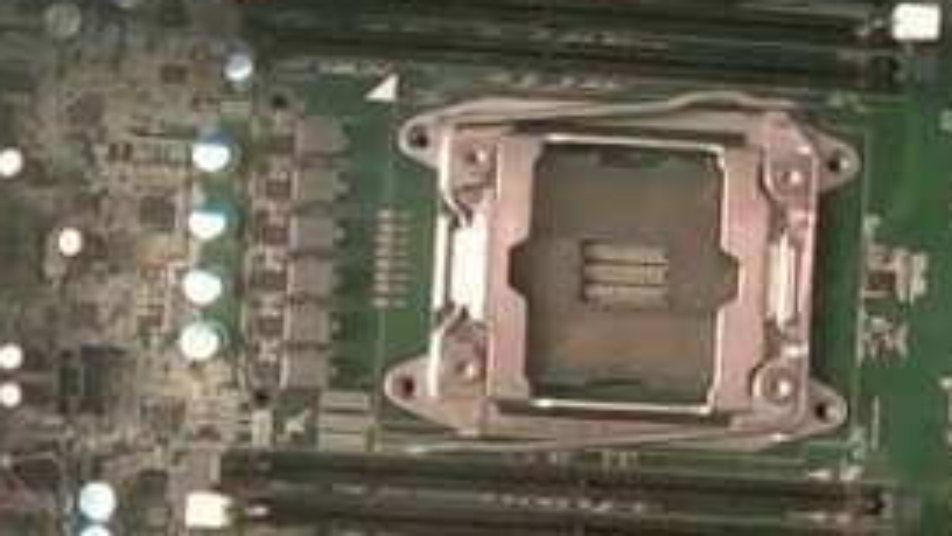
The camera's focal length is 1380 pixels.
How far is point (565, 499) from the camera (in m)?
0.311
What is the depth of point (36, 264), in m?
0.312
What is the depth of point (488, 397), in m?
0.310
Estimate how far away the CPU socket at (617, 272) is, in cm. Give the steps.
Actual span: about 8.3 cm
Edges: (437, 269), (808, 276)
Apparent span = sqrt((808 - 437)^2 + (276 - 269)^2) = 371 px
Depth = focal length * actual span / apparent span = 1380 * 8.3 / 371 = 30.9 cm
